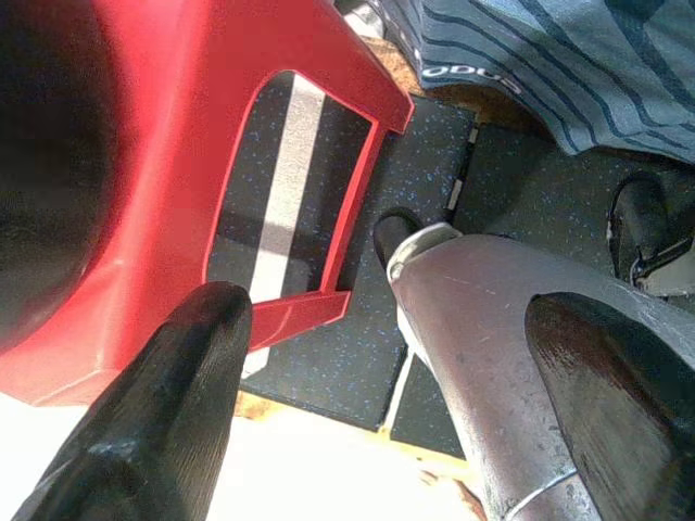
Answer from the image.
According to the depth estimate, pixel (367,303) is 26 inches from the camera.
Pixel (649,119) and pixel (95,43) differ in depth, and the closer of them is pixel (95,43).
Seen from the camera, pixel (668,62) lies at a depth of 11 inches.
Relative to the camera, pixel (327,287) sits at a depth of 25 inches.
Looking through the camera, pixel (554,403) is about 4 inches away.
